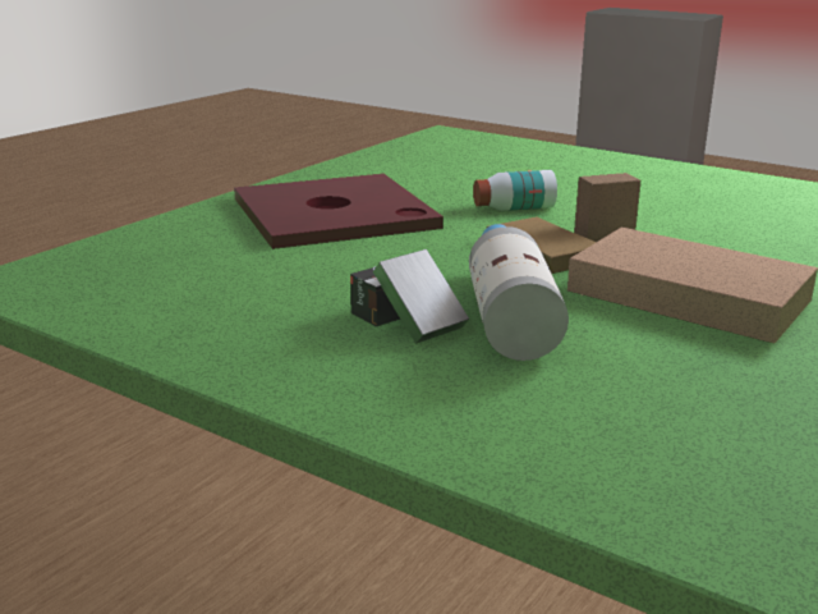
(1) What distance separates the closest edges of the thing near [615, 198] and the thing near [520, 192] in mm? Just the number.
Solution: 95
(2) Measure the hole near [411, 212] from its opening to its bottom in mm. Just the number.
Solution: 4
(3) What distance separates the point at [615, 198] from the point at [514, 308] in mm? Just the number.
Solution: 290
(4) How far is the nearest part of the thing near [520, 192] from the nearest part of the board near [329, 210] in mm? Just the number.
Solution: 57
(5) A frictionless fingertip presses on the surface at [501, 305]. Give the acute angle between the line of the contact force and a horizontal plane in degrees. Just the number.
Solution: 1
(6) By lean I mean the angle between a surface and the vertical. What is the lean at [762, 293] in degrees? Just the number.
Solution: 90
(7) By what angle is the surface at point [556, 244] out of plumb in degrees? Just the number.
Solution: 90
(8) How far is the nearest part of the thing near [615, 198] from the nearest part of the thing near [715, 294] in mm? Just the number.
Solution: 29
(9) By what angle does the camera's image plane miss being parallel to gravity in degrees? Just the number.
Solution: 23
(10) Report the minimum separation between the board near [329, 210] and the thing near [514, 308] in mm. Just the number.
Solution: 129
